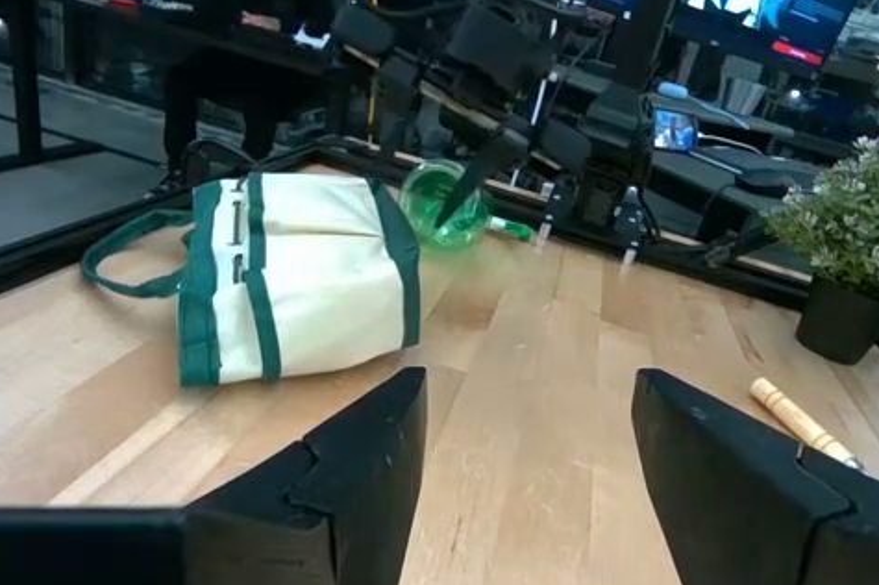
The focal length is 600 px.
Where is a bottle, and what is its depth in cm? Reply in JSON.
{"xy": [433, 180], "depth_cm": 57.5}
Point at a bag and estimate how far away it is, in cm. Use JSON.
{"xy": [297, 280], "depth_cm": 35.3}
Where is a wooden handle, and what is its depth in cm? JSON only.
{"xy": [804, 421], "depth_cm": 46.2}
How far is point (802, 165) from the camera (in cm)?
128.5
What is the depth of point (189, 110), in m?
2.597
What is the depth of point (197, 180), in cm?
64.9
